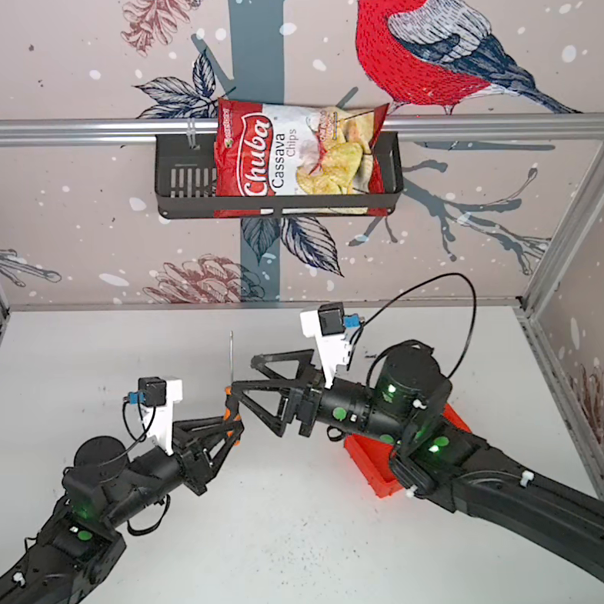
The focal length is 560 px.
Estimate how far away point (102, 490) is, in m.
0.588
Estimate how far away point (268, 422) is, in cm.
62.8
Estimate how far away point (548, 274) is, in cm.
119.2
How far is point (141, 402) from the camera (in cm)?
65.7
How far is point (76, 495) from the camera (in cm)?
58.1
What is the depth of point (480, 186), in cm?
106.9
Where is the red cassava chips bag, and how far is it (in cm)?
(285, 152), 88.8 cm
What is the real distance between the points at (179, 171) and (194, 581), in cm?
67.5
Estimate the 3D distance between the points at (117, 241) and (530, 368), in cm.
88.2
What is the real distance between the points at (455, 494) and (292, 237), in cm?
70.7
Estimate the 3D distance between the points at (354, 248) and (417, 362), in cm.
64.6
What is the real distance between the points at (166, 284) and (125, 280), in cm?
9.1
